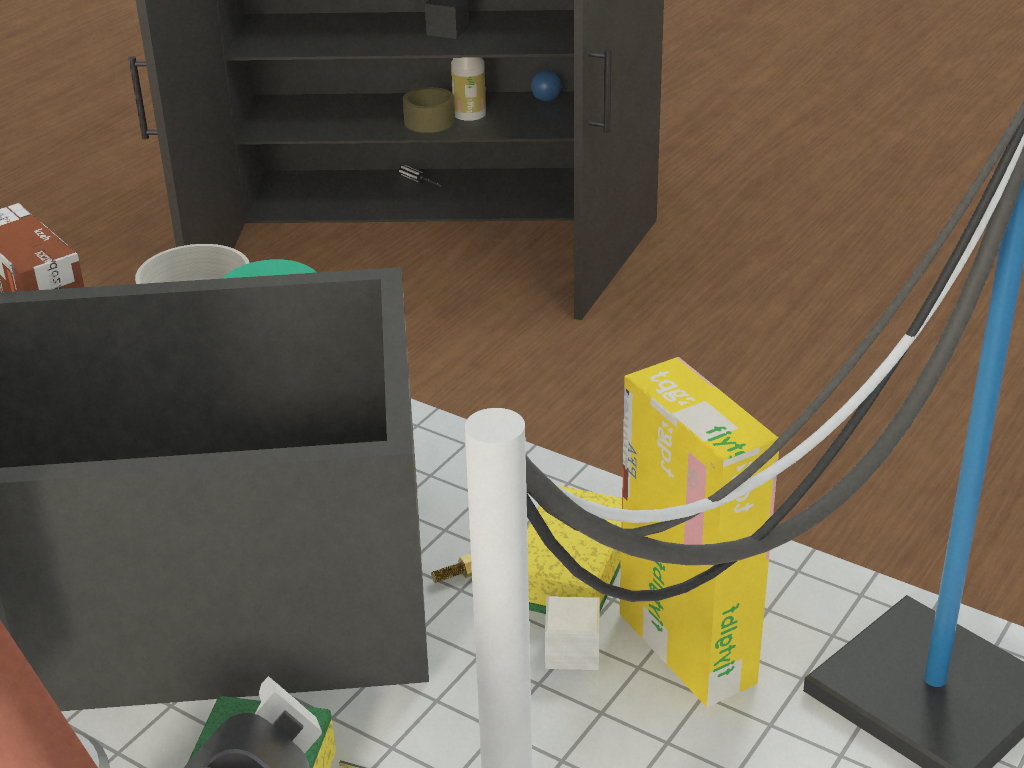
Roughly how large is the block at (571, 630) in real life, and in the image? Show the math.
True span ≈ 4.3 cm
Edges: (571, 669), (572, 597)
Span in pixels = √((572 − 571)² + (669 − 597)²) = 72 px
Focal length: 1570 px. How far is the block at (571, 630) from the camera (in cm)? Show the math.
Depth = focal length × true span ÷ span in pixels = 1570 × 4.3 ÷ 72 = 93.8 cm
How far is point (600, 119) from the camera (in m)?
2.510
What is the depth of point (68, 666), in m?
0.904
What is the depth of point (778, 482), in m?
2.269
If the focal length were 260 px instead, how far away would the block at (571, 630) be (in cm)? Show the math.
Depth = focal length × true span ÷ span in pixels = 260 × 4.3 ÷ 72 = 15.5 cm
